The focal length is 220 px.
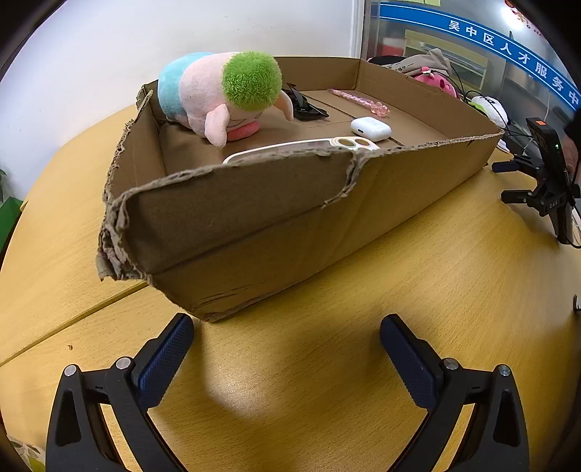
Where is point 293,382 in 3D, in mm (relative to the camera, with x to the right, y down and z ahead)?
(2, 64, 91)

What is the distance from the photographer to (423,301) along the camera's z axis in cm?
11.0

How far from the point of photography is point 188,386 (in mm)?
87

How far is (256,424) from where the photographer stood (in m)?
0.08

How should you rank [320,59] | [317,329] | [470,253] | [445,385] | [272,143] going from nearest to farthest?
1. [445,385]
2. [317,329]
3. [470,253]
4. [272,143]
5. [320,59]

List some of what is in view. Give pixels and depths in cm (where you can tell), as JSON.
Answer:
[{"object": "shallow cardboard box", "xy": [254, 218]}, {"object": "white earbud case", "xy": [370, 128], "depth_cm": 21.7}, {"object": "white phone case", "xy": [301, 147]}, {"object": "pink pen", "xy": [363, 102], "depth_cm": 31.0}, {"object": "pink plush", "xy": [435, 82]}]

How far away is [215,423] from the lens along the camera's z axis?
7.7 cm

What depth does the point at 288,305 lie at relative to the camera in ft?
0.38

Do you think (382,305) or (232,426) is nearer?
(232,426)

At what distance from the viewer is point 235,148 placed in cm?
21.2

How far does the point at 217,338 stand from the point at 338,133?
0.795 feet

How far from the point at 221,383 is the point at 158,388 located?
0.102 ft

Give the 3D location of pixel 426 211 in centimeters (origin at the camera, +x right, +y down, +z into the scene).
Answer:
(11.3, -3.1, 15.6)

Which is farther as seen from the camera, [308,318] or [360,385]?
[308,318]

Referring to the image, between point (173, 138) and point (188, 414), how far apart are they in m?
0.30

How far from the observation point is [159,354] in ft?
0.24

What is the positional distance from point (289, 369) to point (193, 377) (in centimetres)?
4.8

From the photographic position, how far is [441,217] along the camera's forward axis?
153 millimetres
